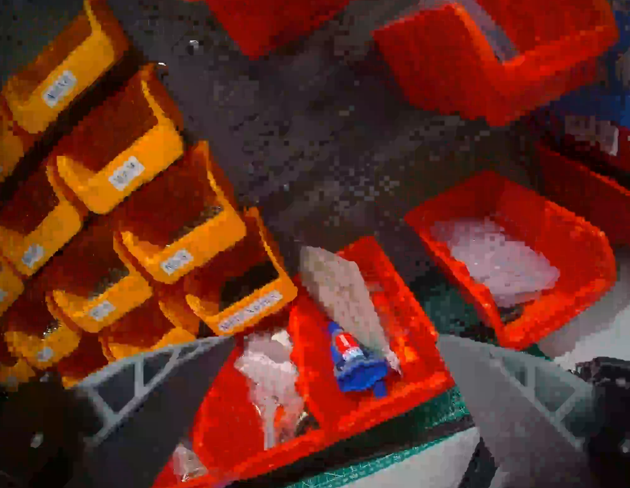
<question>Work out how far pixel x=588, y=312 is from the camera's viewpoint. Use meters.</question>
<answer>Estimated at 0.281 m.</answer>
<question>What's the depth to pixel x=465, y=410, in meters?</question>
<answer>Estimated at 0.277 m.</answer>
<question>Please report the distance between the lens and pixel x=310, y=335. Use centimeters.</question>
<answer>The camera is 26.8 cm from pixel x=310, y=335.</answer>
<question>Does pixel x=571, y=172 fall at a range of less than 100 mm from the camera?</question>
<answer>No</answer>
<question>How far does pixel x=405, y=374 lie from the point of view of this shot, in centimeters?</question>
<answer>It's about 22.4 cm away.</answer>
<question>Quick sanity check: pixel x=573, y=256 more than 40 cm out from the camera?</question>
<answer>No</answer>
